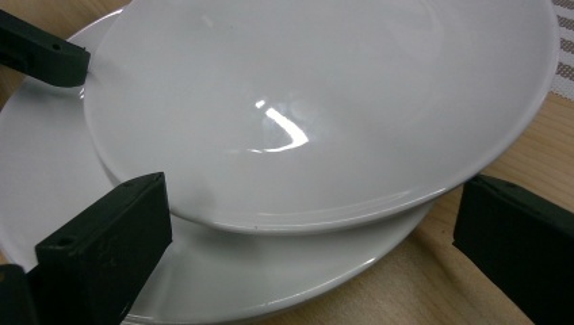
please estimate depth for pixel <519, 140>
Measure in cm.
13.3 cm.
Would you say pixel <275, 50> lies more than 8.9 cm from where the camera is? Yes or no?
Yes.
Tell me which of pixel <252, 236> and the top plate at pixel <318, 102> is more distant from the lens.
The top plate at pixel <318, 102>.
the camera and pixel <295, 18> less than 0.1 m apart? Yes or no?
No.
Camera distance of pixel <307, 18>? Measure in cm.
16.2 cm.
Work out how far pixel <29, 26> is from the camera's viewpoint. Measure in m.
0.123 m.
